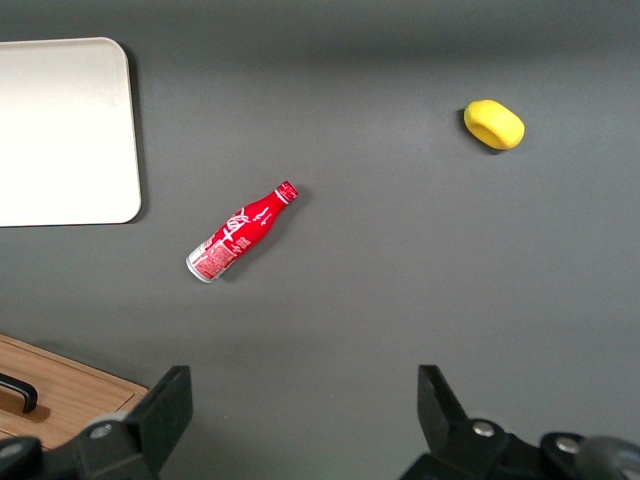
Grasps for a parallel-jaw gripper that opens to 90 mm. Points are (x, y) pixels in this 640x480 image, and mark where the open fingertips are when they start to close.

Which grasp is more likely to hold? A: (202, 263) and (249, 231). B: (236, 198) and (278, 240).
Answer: B

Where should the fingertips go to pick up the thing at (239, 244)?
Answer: [[228, 211], [262, 248]]

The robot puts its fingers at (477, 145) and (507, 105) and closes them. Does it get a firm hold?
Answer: Yes

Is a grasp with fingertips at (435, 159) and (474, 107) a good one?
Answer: No

